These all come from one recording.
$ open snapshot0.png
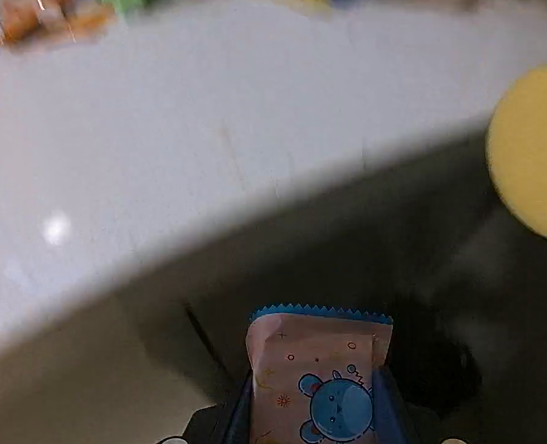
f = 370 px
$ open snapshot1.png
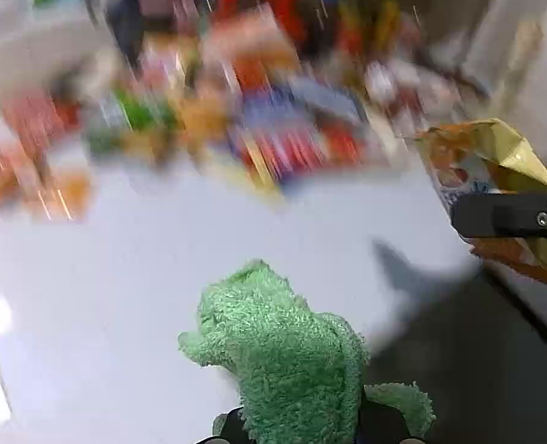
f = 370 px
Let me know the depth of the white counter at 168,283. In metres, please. 0.276
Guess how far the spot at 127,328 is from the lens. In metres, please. 0.241
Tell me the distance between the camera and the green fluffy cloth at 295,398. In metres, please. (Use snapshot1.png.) 0.080
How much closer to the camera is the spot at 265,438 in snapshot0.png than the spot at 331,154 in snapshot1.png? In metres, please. 0.317
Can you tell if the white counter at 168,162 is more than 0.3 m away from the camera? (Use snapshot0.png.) No
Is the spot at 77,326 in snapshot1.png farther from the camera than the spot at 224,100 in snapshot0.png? Yes
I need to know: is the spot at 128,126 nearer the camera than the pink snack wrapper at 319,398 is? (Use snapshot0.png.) No
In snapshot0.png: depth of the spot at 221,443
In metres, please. 0.072
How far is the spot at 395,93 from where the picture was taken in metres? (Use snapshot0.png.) 0.206
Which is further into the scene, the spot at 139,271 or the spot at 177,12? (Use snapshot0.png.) spot at 177,12
